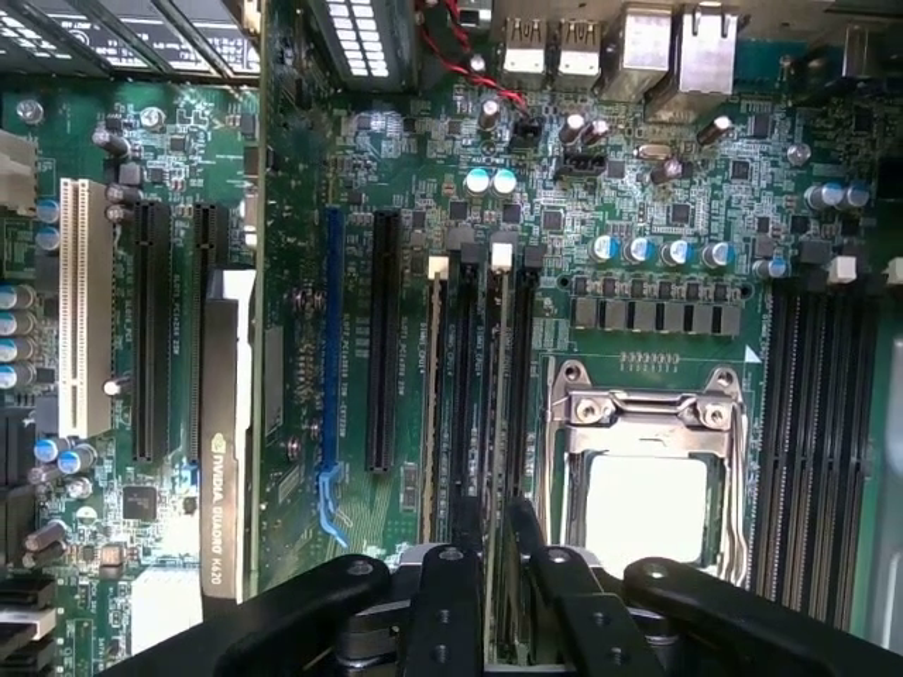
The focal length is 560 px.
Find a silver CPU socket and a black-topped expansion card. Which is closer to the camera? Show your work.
Silver CPU socket: at (651, 494), depth ≈ 19.7 cm
Black-topped expansion card: at (226, 439), depth ≈ 13.0 cm
Comparison: 13.0 < 19.7
Closer to the camera: black-topped expansion card
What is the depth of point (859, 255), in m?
0.20
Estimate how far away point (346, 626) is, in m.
0.10
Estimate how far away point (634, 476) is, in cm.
19.7
